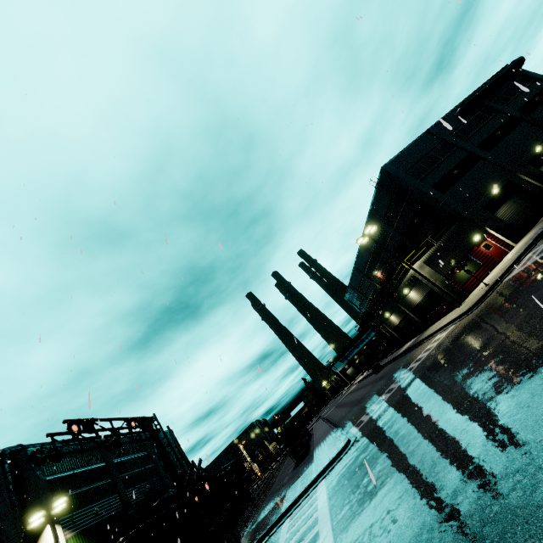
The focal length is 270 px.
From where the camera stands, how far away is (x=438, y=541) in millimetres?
4359

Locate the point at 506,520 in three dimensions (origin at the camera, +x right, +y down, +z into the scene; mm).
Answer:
(3181, 3364, 3668)

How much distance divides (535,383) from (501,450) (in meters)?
1.81

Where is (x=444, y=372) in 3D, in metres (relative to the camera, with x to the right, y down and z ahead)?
(7.58, 4.41, 11.92)

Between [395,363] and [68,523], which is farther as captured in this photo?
[395,363]

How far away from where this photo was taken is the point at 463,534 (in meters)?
4.07

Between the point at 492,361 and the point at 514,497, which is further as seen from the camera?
the point at 492,361

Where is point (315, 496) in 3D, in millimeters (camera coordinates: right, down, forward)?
(2058, 10611, 12789)

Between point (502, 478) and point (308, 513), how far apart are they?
10.2 m

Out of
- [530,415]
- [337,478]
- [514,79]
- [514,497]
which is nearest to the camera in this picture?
[514,497]

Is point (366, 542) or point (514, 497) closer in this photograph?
point (514, 497)

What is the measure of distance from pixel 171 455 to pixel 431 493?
43.3 metres

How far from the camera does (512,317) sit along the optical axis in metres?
10.2

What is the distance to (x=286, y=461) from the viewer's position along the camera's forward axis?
4772cm

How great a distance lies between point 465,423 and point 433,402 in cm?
352

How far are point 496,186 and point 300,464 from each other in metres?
35.8

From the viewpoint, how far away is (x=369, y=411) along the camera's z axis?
19.3 metres

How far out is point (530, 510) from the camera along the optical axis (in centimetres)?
351

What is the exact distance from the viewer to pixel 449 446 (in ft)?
21.2

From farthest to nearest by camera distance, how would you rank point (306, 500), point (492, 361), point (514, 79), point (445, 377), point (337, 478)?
1. point (514, 79)
2. point (306, 500)
3. point (337, 478)
4. point (445, 377)
5. point (492, 361)

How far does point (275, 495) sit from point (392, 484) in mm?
22771

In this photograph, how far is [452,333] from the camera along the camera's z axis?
57.0ft

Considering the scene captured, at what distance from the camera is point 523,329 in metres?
8.51
